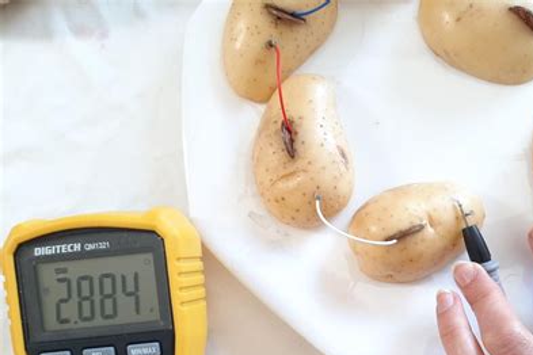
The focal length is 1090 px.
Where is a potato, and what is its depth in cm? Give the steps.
Pixel: (309, 155)
Opposite edges: (303, 226), (304, 75)
Span in the image = sqrt((304 - 303)^2 + (226 - 75)^2) = 151 px
Physical span ≈ 7.4 cm
Distance = focal length * physical span / span in the image = 1090 * 7.4 / 151 = 53.4 cm
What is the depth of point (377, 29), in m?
0.559
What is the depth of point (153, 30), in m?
0.582
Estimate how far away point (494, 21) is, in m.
0.533
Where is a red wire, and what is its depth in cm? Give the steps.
Pixel: (280, 88)
Opposite edges: (274, 42), (290, 133)
Span in the image = sqrt((290 - 274)^2 + (133 - 42)^2) = 92 px
Physical span ≈ 4.5 cm
Distance = focal length * physical span / span in the image = 1090 * 4.5 / 92 = 53.3 cm
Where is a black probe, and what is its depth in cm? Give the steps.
Pixel: (478, 247)
Opposite edges: (455, 199), (501, 285)
Span in the image = sqrt((501 - 455)^2 + (285 - 199)^2) = 98 px
Physical span ≈ 4.7 cm
Distance = focal length * physical span / span in the image = 1090 * 4.7 / 98 = 52.3 cm
